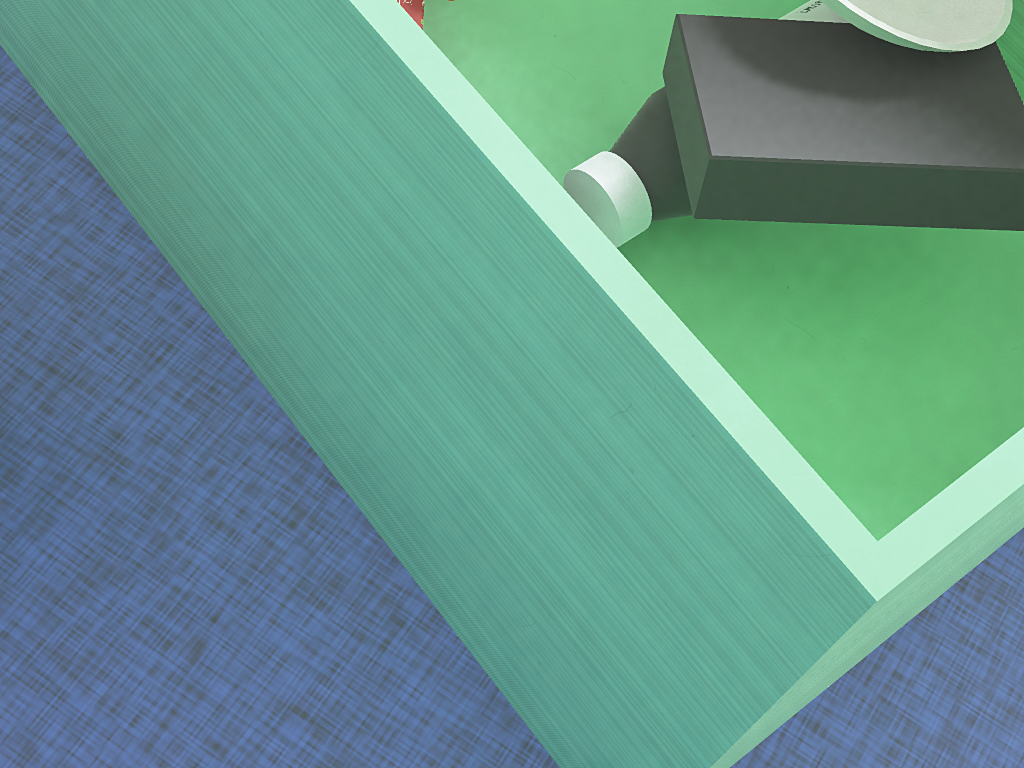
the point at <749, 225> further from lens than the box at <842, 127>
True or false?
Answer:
True.
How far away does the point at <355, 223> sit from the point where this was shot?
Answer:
37.0 cm.
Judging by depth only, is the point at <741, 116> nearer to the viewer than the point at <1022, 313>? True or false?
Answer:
True.
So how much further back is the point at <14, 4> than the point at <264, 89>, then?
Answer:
14.3 cm.
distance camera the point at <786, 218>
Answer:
48.5 cm.
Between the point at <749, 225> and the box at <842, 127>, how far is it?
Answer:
8.6 cm.
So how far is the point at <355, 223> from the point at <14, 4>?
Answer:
20.9 cm.
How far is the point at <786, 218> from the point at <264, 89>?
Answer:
18.2 cm.
